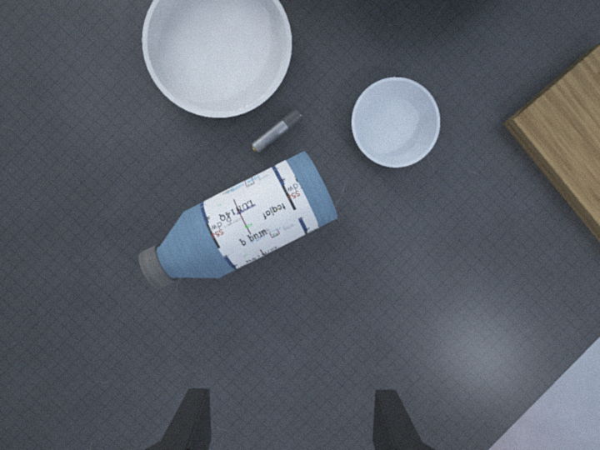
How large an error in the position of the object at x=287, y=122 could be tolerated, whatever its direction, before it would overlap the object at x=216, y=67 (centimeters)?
1.9 centimetres

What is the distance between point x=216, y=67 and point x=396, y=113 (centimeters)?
14.6 centimetres

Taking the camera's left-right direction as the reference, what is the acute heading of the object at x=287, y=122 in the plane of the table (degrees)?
39°

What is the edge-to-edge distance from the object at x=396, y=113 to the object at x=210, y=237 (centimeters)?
4.0 centimetres

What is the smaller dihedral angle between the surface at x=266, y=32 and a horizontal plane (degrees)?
0°

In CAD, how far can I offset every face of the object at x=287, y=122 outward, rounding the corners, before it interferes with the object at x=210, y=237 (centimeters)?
2.1 centimetres

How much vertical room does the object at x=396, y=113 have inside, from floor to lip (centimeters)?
1.5 centimetres

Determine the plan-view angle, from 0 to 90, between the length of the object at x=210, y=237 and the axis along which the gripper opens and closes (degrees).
27°

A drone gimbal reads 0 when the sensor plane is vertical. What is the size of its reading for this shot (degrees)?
87°

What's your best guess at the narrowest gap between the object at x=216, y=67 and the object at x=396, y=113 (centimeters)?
5.7 centimetres

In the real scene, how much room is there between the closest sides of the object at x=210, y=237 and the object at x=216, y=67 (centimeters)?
4.6 centimetres

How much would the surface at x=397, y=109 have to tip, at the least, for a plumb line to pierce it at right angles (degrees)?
0°

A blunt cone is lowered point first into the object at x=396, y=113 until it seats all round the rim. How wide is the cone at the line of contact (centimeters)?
6.4 centimetres

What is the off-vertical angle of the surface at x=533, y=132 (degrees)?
90°

